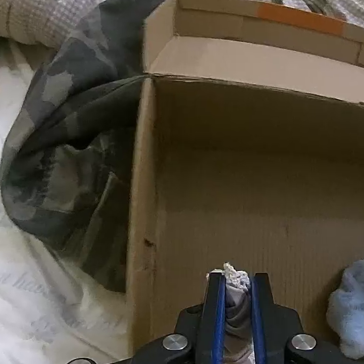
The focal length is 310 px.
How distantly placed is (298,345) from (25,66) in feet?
1.431

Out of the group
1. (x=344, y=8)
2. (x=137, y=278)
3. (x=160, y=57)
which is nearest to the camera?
(x=137, y=278)

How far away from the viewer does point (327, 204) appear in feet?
0.817

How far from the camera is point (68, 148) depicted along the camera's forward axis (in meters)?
0.240

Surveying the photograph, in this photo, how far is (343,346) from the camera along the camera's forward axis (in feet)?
0.620

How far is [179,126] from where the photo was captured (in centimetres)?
21.6

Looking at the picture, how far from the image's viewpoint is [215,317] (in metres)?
0.091

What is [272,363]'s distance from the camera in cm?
6.8

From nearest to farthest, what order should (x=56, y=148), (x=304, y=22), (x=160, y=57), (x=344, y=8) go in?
1. (x=160, y=57)
2. (x=56, y=148)
3. (x=304, y=22)
4. (x=344, y=8)

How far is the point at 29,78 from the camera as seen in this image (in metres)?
0.357

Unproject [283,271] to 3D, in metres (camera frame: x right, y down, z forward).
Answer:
(0.080, 0.072, 0.233)

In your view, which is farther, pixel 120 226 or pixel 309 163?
pixel 309 163

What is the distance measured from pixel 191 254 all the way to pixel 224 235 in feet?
0.100

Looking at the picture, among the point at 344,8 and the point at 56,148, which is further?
the point at 344,8

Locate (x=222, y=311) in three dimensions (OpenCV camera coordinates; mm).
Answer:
(13, 43, 98)

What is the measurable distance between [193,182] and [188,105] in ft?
0.268

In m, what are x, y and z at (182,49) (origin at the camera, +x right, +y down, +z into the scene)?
(-0.003, -0.102, 0.225)

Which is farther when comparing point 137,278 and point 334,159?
point 334,159

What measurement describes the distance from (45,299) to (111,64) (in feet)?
0.710

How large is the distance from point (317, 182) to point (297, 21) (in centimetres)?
17.8

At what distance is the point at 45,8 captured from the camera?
30.0cm

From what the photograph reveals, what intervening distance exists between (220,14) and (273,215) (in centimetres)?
21.0

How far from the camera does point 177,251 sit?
23.7 cm
